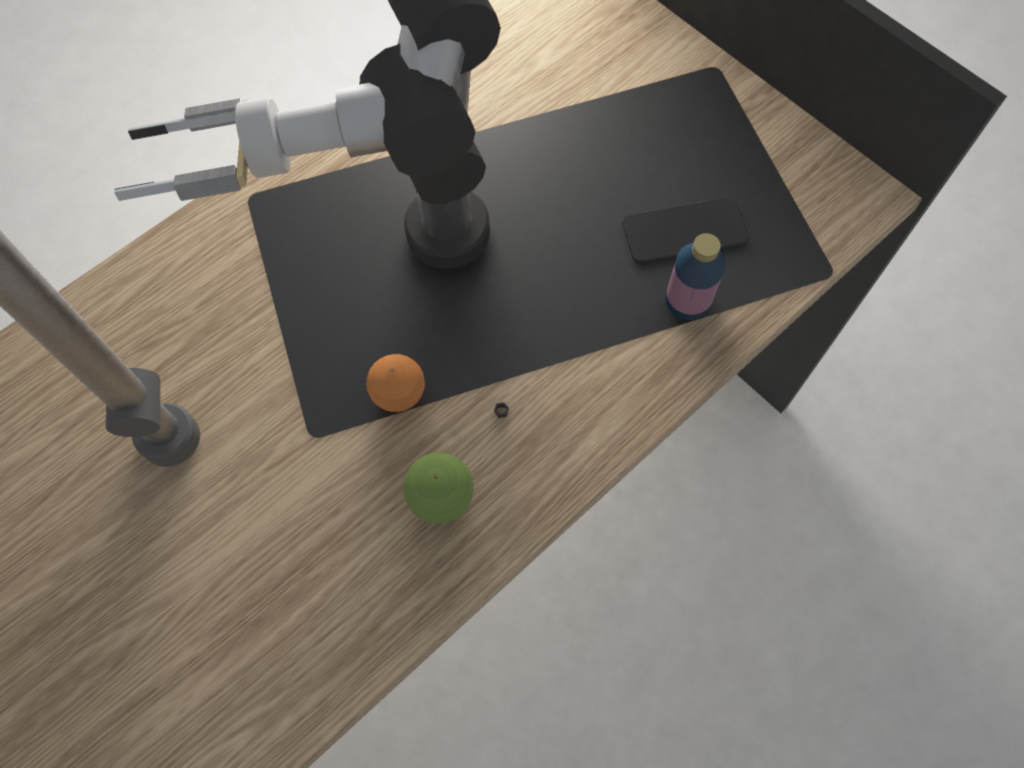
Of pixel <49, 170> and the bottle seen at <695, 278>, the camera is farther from pixel <49, 170>.
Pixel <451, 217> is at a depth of 109.2 centimeters.
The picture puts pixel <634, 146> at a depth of 123.3 centimeters.
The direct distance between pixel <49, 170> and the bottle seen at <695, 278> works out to 177.7 centimeters.
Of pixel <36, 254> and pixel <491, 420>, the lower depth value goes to pixel <491, 420>.
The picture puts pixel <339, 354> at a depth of 110.9 centimeters.
